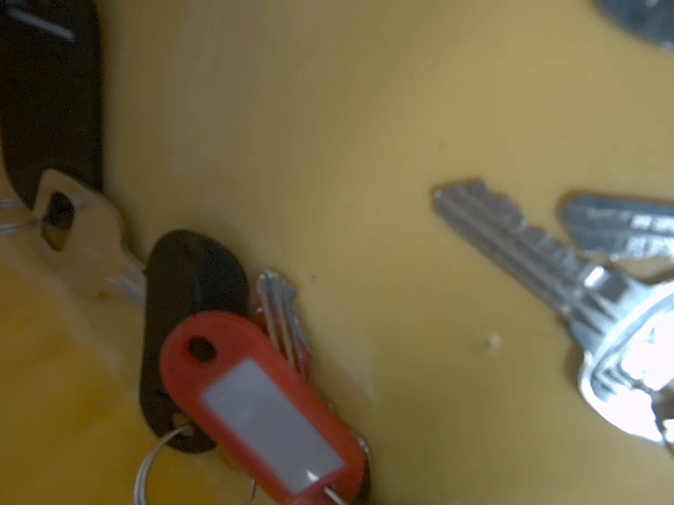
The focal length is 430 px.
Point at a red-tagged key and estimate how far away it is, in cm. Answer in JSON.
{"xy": [237, 389], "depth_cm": 8.4}
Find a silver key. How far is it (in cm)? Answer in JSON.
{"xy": [643, 331], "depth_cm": 6.7}
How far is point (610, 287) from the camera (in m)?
0.066
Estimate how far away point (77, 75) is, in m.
0.075
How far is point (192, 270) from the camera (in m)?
0.079
